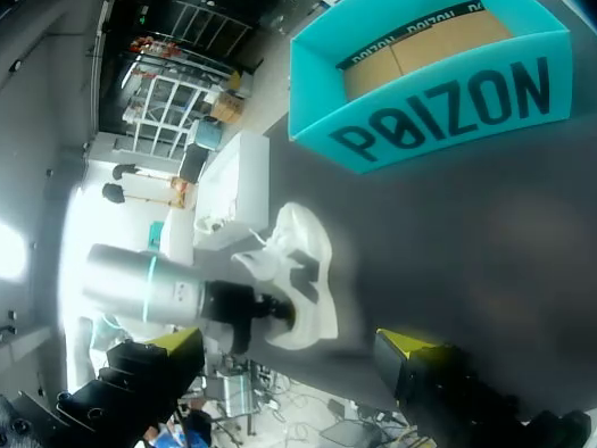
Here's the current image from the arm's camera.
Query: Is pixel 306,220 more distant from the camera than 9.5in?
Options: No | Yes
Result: Yes
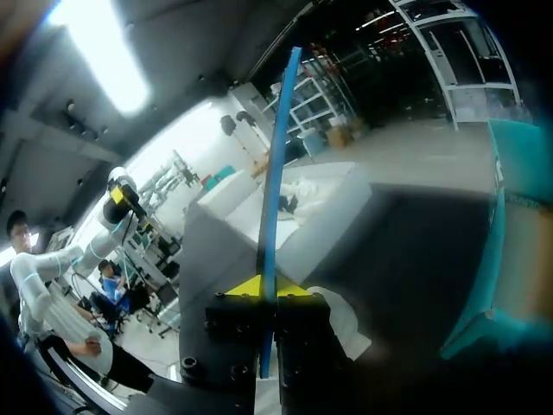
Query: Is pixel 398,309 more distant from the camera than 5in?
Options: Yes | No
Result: Yes
